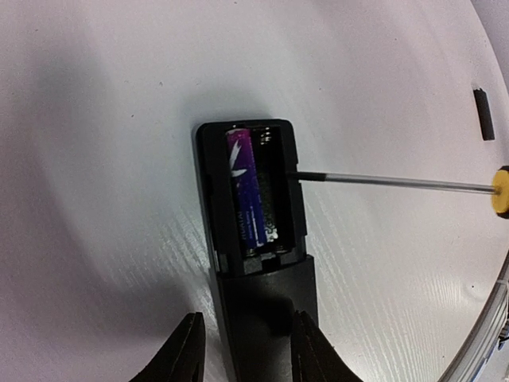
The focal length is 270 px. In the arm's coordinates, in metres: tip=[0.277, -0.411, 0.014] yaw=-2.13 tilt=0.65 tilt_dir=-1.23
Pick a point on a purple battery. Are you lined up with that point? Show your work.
Purple battery: at (245, 191)
Going straight down, the gripper lands at: (246, 326)
Offset right in the picture ≈ -0.001 m
Offset up in the picture ≈ 0.050 m
Picture right, in the arm's axes = (cos(yaw), sin(yaw)) = (cos(-2.13), sin(-2.13)) = (-0.531, -0.848)
Picture up, in the arm's axes = (-sin(yaw), cos(yaw)) = (0.848, -0.531)
Move = offset right × picture right + offset up × picture up = -0.001 × (-0.531, -0.848) + 0.050 × (0.848, -0.531) = (0.043, -0.026) m
New position = tip + move = (0.277, -0.411) + (0.043, -0.026) = (0.320, -0.437) m
Distance to move = √(0.043² + (-0.026)²) = 0.050 m
Lined up (within 0.02 m)? 0.050 ≥ 0.02, so no
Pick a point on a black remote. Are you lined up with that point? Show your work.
Black remote: at (266, 290)
Going straight down, the gripper lands at: (246, 326)
Offset right in the picture ≈ 0.007 m
Offset up in the picture ≈ 0.014 m
Picture right, in the arm's axes = (cos(yaw), sin(yaw)) = (cos(-2.13), sin(-2.13)) = (-0.531, -0.848)
Picture up, in the arm's axes = (-sin(yaw), cos(yaw)) = (0.848, -0.531)
Move = offset right × picture right + offset up × picture up = 0.007 × (-0.531, -0.848) + 0.014 × (0.848, -0.531) = (0.008, -0.013) m
New position = tip + move = (0.277, -0.411) + (0.008, -0.013) = (0.285, -0.424) m
Distance to move = √(0.008² + (-0.013)²) = 0.015 m
Lined up (within 0.02 m)? 0.015 < 0.02, so yes
